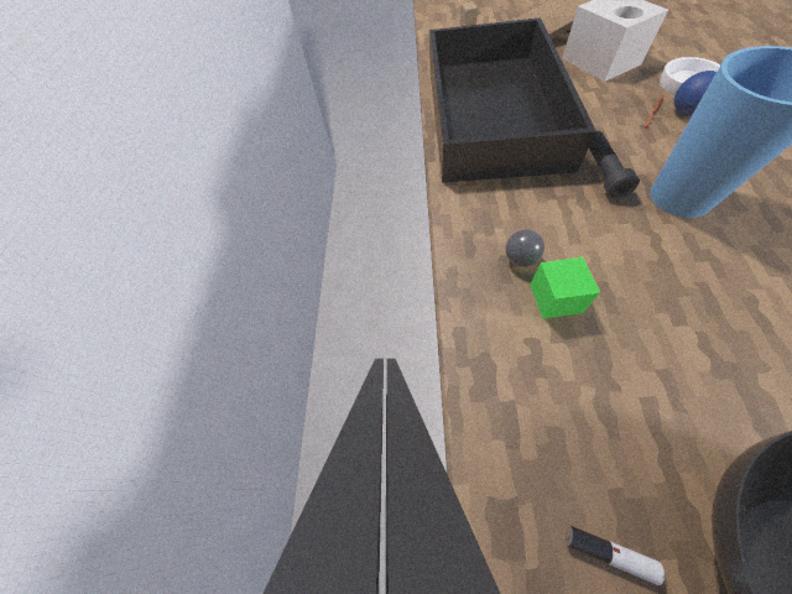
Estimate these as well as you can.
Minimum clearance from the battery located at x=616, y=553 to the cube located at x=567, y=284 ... 13.1cm
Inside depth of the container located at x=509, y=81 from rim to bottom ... 3.8cm
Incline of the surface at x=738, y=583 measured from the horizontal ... 84 deg
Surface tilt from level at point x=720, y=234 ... 0 deg
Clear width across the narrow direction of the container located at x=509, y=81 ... 12.1cm
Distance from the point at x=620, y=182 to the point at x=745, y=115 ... 8.3cm
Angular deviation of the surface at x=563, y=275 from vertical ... 90 deg
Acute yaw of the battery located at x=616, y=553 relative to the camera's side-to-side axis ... 21 deg
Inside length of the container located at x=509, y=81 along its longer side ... 20.8cm
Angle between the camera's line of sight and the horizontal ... 60 deg
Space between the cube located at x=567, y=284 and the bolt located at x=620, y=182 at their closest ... 9.8cm
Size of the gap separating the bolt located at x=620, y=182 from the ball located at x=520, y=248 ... 9.0cm
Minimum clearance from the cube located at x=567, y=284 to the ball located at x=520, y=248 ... 1.1cm
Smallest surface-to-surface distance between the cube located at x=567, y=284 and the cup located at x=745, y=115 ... 11.4cm
